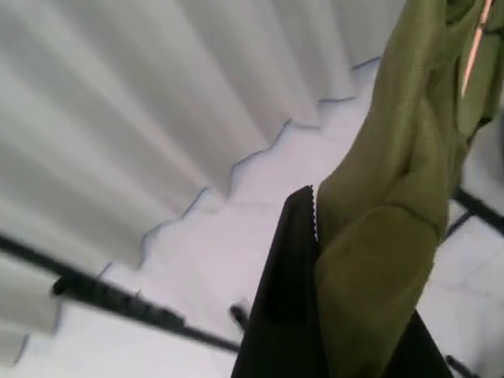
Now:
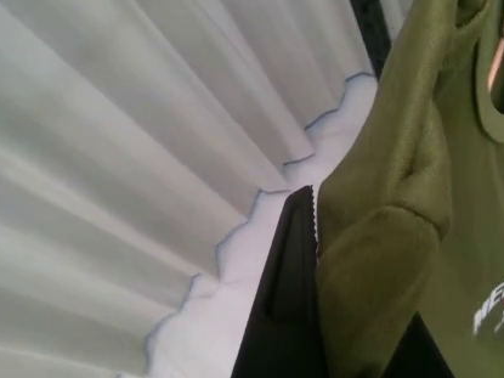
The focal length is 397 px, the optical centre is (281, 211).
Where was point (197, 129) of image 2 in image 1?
[243, 39]
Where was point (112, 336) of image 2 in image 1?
[114, 224]
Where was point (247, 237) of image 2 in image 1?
[264, 164]
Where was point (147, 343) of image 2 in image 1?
[145, 241]
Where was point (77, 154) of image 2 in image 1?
[116, 32]
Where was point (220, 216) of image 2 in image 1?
[243, 137]
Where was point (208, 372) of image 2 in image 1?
[197, 282]
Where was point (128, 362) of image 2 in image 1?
[124, 253]
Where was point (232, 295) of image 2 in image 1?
[237, 217]
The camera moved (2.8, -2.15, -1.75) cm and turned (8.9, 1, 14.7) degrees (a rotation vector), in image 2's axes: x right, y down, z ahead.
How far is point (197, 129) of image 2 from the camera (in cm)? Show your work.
Same point in image 1: (243, 39)
Lens distortion: small
Corrected for the turn = (243, 39) rotated by (-8.9, -1, -14.7) degrees = (205, 122)
Parallax in x = 205 - 197 = 8 px, too small to triangulate
Depth ≈ 123.1 cm
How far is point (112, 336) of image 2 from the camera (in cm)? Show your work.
Same point in image 1: (114, 224)
Lens distortion: small
Corrected for the turn = (114, 224) rotated by (-8.9, -1, -14.7) degrees = (119, 331)
Parallax in x = 119 - 112 = 7 px, too small to triangulate
Depth ≈ 130.5 cm
